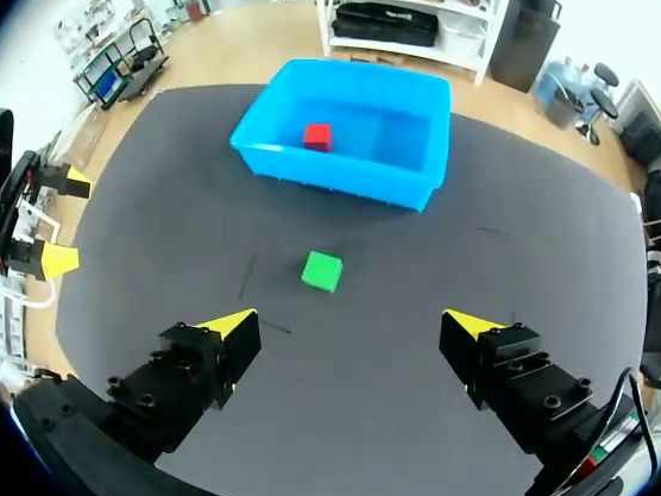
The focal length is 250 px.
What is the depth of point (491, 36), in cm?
105.3
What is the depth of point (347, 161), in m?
0.225
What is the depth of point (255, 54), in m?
1.571
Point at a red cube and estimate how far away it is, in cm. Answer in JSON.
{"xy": [318, 137], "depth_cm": 28.5}
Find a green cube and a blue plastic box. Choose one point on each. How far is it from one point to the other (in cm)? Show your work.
Green cube: pixel (322, 268), depth ≈ 23.2 cm
Blue plastic box: pixel (389, 113), depth ≈ 33.4 cm
Gap across the image ≈ 21.6 cm
Depth gap = 33.4 - 23.2 = 10.2 cm
Total distance = sqrt(gap across the image^2 + depth gap^2) = sqrt(21.6^2 + 10.2^2) = 23.9 cm
